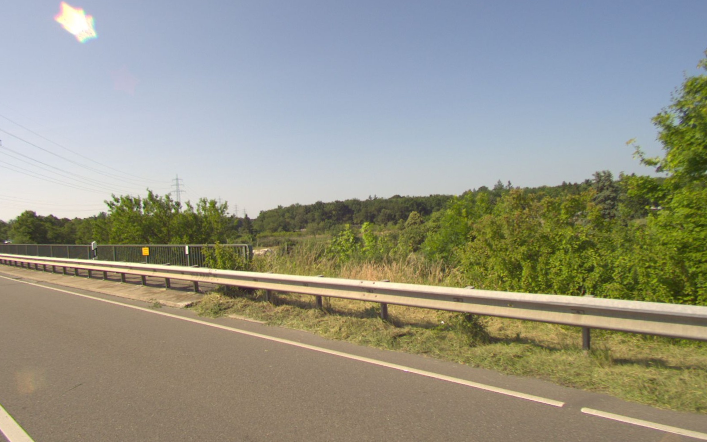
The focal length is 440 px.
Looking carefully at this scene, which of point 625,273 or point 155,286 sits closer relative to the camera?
point 625,273

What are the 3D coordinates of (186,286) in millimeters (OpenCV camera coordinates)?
(-4278, 1635, 10999)

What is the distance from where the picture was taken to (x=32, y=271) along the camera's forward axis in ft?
62.4

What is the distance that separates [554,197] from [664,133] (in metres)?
2.56

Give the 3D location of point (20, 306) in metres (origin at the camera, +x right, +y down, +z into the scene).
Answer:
(-7.52, 1.87, 9.40)

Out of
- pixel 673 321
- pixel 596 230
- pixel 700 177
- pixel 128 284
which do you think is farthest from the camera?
pixel 128 284

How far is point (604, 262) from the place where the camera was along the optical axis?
745 centimetres

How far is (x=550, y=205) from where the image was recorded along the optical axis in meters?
8.95

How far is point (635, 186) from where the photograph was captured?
869 cm

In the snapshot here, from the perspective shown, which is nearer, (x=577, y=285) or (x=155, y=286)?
(x=577, y=285)

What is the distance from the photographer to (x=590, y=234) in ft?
27.3

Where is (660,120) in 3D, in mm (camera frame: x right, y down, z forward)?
(5814, -1851, 8977)

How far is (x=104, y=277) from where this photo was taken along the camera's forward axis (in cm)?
1438

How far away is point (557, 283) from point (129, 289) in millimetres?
10210

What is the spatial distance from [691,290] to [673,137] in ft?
8.10

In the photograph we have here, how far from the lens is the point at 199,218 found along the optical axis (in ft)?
97.1

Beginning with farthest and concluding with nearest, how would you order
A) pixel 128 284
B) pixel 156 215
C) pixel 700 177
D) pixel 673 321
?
pixel 156 215 → pixel 128 284 → pixel 700 177 → pixel 673 321

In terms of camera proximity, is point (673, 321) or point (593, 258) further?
point (593, 258)

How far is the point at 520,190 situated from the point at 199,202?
28.7 meters

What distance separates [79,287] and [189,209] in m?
21.7

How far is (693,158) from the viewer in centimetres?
693

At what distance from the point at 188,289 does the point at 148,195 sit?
20.0m

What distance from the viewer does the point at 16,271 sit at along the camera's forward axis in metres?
19.8
